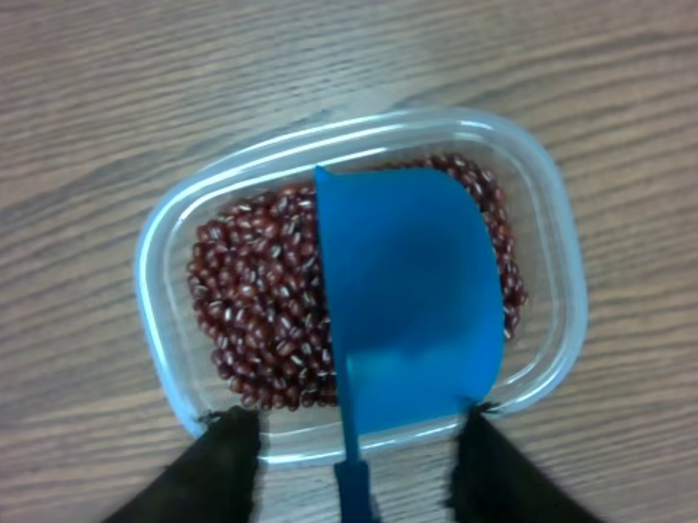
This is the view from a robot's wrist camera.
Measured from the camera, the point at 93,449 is 257 millimetres away.
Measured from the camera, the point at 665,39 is 227 millimetres away.
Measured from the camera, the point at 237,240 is 191 millimetres away.
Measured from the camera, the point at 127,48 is 233 millimetres away.
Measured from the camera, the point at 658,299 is 241 millimetres away.
